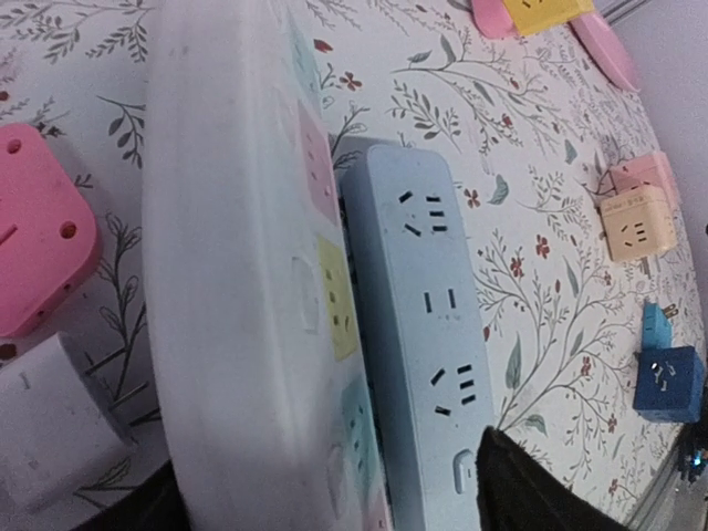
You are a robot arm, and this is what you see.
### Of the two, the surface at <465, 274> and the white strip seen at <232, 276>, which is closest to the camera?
the white strip seen at <232, 276>

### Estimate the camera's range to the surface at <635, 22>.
52.4 centimetres

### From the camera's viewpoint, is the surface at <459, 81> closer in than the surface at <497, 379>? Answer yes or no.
no

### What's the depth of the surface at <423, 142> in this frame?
19.6 centimetres

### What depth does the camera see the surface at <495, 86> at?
24.8 centimetres

